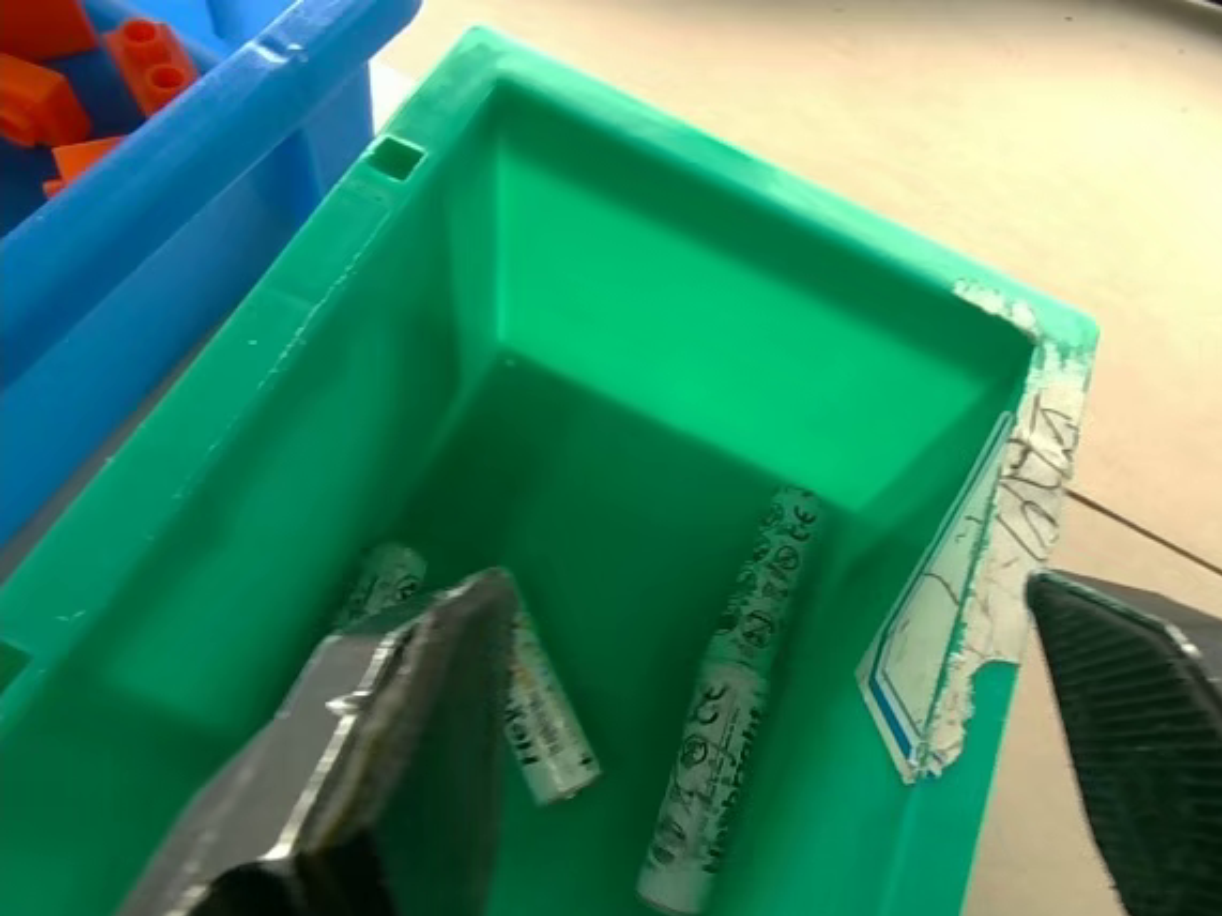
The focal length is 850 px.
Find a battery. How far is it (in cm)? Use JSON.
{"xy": [696, 818], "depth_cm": 17.3}
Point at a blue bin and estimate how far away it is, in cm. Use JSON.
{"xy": [125, 268], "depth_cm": 14.0}
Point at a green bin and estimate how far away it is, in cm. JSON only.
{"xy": [548, 347], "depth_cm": 21.0}
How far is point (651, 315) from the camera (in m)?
0.182
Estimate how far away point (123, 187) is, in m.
0.138
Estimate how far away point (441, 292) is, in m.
0.164
